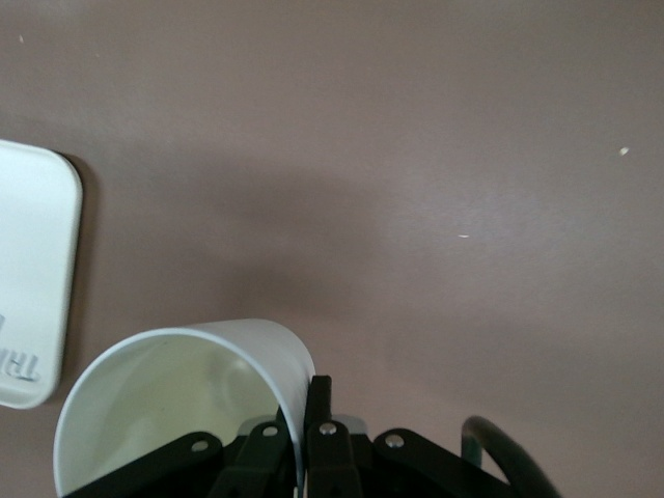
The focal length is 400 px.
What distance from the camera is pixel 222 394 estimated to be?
20.9 cm

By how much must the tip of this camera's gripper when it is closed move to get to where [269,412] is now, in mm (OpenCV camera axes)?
(-23, 24, 44)

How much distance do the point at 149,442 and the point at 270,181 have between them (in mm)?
198

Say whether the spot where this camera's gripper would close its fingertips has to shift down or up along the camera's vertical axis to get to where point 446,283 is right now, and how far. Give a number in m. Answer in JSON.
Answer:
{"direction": "up", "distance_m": 0.035}

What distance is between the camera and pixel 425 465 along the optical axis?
0.324 feet

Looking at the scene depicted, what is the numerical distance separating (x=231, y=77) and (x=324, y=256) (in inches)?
6.10

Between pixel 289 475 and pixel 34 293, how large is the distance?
32.7 cm

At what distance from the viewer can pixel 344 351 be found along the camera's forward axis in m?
0.32

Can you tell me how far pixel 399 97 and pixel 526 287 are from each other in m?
0.17

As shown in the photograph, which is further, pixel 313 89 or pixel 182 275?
pixel 182 275

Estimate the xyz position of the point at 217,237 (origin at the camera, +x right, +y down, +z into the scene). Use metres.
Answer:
(-0.093, -0.011, 0.319)

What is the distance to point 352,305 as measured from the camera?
314mm

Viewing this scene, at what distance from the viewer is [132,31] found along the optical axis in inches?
12.20

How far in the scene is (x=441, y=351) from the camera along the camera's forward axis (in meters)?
0.31

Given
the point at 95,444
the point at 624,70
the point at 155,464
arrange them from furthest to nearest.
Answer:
1. the point at 624,70
2. the point at 95,444
3. the point at 155,464

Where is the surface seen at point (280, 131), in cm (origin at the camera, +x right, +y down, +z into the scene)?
(-4.1, -9.1, 30.7)

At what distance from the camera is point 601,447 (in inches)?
12.08

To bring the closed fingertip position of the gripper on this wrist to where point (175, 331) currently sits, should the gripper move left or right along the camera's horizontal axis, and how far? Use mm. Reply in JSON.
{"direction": "left", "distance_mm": 47}

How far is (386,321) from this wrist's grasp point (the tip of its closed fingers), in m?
0.16

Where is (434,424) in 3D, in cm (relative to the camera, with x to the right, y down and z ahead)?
(7.9, 13.8, 31.7)

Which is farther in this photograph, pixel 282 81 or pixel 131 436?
pixel 282 81

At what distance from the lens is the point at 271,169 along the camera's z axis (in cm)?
31.0

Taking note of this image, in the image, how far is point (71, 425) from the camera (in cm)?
13.9

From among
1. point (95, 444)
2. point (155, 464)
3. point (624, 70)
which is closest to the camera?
point (155, 464)

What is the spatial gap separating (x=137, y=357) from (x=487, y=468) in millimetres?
236

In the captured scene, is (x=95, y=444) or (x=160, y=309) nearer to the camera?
(x=95, y=444)

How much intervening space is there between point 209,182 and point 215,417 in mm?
183
